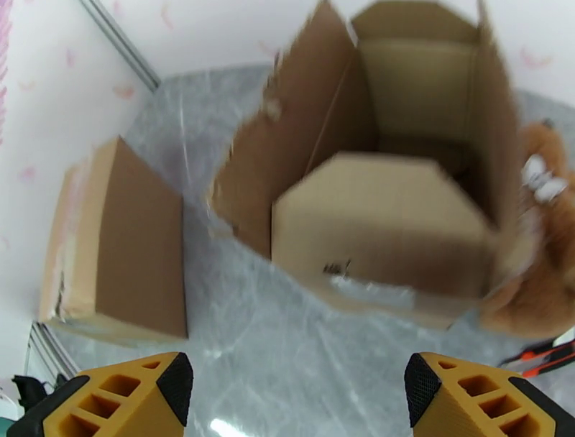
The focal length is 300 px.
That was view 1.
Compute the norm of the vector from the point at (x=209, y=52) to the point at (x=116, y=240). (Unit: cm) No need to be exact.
About 50 centimetres.
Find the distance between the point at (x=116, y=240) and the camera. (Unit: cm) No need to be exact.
About 28 centimetres.
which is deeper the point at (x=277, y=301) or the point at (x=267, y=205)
The point at (x=277, y=301).
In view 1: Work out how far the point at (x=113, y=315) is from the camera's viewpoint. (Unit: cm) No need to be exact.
About 24 centimetres.
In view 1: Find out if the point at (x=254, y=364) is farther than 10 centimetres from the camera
Yes.
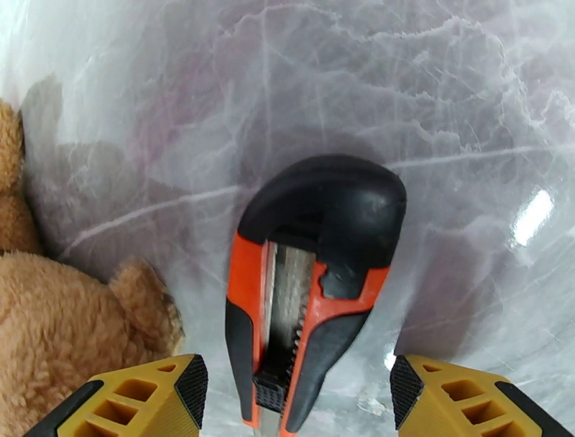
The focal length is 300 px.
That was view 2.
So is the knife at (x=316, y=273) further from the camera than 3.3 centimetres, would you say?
Yes.
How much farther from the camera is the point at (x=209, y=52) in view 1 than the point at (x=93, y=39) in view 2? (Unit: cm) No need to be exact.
50 centimetres.
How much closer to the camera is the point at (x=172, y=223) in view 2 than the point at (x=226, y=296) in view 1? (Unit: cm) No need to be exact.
27 centimetres.
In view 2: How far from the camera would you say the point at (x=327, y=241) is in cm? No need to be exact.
About 7 centimetres.
